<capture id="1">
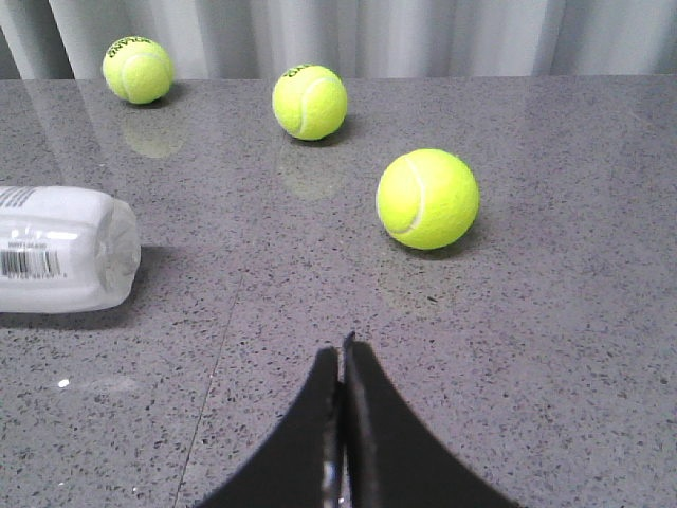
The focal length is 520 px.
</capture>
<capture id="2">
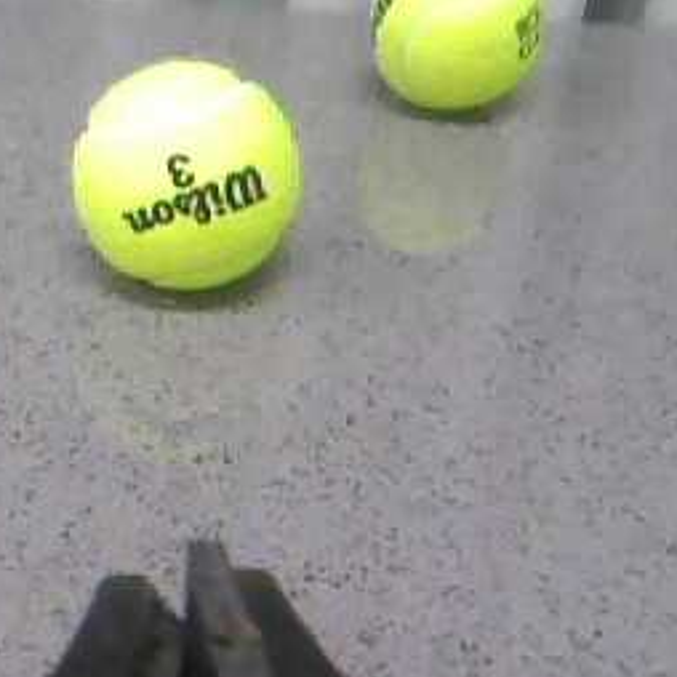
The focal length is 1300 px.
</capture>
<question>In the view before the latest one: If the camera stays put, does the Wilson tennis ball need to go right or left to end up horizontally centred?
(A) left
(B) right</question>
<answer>B</answer>
